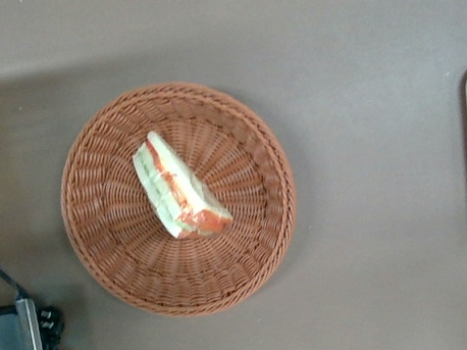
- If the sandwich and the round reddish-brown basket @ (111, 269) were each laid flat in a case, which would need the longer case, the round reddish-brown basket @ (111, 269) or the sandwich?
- the round reddish-brown basket
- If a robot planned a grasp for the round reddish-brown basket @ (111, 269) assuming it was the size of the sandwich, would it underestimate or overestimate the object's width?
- underestimate
